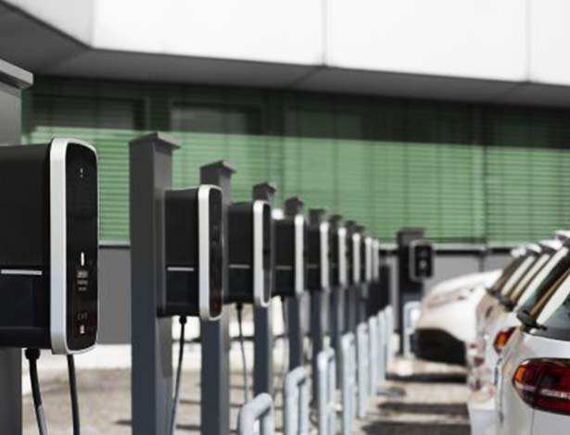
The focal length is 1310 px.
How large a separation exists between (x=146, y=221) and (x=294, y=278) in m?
3.80

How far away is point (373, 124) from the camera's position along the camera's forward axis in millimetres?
21391

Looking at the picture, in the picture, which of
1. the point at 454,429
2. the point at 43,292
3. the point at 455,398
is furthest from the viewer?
the point at 455,398

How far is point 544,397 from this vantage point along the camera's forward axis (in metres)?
4.23

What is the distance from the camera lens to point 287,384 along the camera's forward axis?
5.71 m

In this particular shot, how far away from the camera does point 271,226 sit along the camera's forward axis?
7.35 m

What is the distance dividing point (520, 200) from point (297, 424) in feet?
56.5

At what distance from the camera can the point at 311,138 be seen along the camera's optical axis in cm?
2088

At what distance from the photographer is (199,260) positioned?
17.6 feet

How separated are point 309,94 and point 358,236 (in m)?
7.55

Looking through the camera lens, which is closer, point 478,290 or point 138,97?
point 478,290

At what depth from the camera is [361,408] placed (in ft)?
36.4

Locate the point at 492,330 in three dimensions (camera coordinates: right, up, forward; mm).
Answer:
(1157, -633, 7305)

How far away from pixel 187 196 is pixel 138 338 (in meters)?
0.63

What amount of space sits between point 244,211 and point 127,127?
12654 mm

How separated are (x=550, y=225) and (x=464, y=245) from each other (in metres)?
1.91

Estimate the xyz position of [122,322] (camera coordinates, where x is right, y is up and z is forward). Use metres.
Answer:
(-2.17, -1.41, 17.53)

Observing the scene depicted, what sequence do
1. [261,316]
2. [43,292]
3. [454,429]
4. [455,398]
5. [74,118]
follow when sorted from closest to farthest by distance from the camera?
1. [43,292]
2. [261,316]
3. [454,429]
4. [455,398]
5. [74,118]

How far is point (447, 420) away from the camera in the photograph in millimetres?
11016

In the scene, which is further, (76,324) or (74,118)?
(74,118)

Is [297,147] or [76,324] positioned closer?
[76,324]

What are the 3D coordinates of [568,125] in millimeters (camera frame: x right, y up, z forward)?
(4984, 1621, 23031)

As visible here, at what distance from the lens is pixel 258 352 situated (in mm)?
7938
